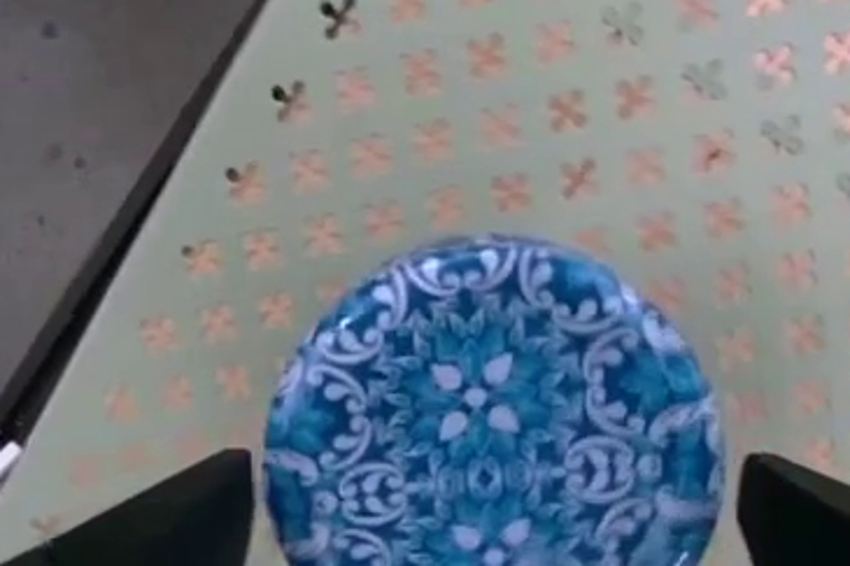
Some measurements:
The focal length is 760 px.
Give the two-axis move, ignoring depth, that centers the gripper on the blue patterned holder at column 487, row 455. Answer in a sentence. -> In the wrist camera view, aligning the jaws with the blue patterned holder at column 487, row 455 takes a move of 0.4 cm left and 1.1 cm up.
camera to the blue patterned holder at column 487, row 455 distance pls
Answer in a sentence. -> The camera is separated from the blue patterned holder at column 487, row 455 by 9.5 cm.
